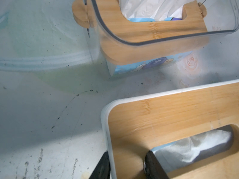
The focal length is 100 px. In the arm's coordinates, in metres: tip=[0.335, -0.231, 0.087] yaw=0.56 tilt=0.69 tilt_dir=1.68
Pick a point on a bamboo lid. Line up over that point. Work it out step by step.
Bamboo lid: at (182, 111)
Going straight down, the gripper lands at: (128, 152)
Gap right in the picture ≈ 0.050 m
Gap up in the picture ≈ 0.036 m
Picture right, in the arm's axes = (cos(yaw), sin(yaw)) = (cos(0.56), sin(0.56)) = (0.847, 0.531)
Picture up, in the arm's axes = (-sin(yaw), cos(yaw)) = (-0.531, 0.847)
Move = gap right · picture right + gap up · picture up = 0.050 · (0.847, 0.531) + 0.036 · (-0.531, 0.847) = (0.023, 0.057) m
New position = tip + move = (0.335, -0.231) + (0.023, 0.057) = (0.358, -0.174) m
Distance to move = √(0.023² + 0.057²) = 0.061 m
Lined up to begin with (within 0.02 m)? 0.061 ≥ 0.02, so no
